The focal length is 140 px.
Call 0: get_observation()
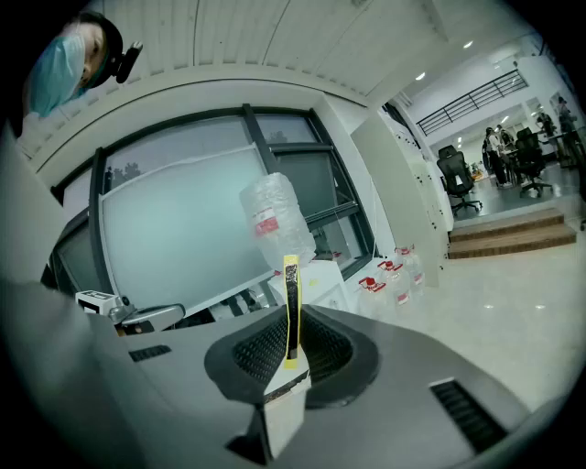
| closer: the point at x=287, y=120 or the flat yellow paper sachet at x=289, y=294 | the flat yellow paper sachet at x=289, y=294 |
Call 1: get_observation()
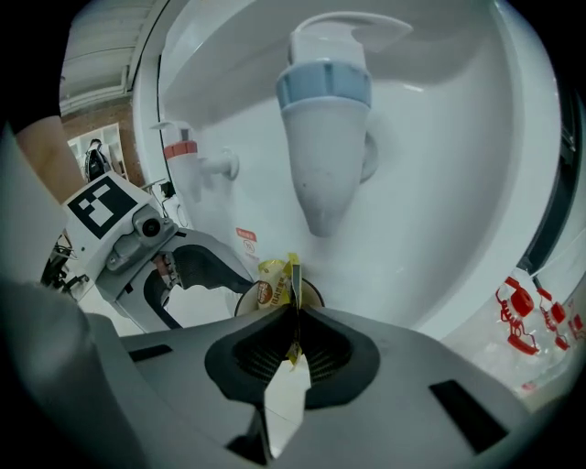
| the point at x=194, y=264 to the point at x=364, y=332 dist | 0.18 m |
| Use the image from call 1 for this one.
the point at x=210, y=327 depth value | 0.06 m |
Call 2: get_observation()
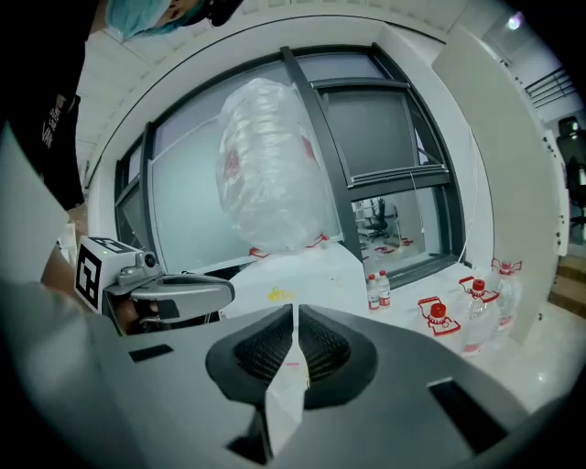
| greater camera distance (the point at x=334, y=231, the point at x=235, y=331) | the point at x=334, y=231 |
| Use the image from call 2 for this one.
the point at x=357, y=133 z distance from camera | 0.73 m |
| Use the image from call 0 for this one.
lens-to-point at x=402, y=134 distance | 1.06 m |
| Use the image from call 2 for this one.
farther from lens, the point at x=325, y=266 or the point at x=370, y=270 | the point at x=370, y=270 |
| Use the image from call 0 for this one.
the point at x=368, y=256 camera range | 1.57 m |
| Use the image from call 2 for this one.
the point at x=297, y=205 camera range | 0.23 m |
